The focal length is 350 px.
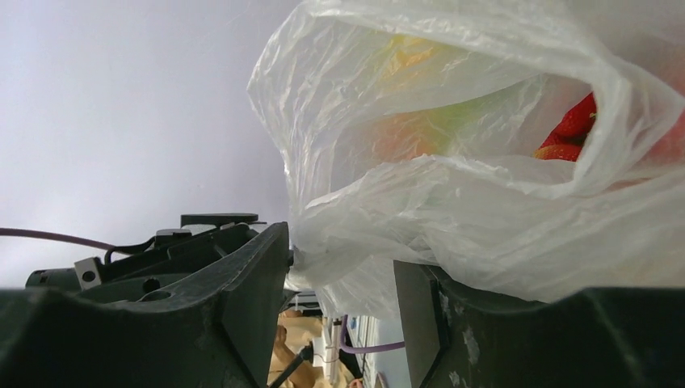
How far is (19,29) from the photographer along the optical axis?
0.60 metres

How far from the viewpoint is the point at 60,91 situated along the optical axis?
2.090ft

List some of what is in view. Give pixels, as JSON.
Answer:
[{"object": "fake fruits", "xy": [569, 129]}]

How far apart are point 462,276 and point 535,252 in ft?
0.06

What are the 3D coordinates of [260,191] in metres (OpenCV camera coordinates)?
(-0.182, -0.007, 0.757)

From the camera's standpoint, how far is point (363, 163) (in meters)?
0.14

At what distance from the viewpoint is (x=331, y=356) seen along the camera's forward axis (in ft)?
4.47

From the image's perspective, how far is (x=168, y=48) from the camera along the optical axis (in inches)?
25.69

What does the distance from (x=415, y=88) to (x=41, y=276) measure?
11.00 inches

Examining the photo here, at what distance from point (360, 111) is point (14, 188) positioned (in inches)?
32.71

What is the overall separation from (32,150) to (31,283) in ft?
1.89

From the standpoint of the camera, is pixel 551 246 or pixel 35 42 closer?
pixel 551 246

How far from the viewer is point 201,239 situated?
0.706ft

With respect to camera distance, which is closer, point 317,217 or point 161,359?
point 161,359

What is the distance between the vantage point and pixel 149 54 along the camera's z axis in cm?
64.9

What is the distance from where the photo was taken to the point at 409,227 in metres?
0.11

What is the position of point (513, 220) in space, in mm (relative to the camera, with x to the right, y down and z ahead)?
(46, 7, 95)

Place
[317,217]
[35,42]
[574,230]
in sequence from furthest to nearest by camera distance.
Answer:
[35,42], [317,217], [574,230]
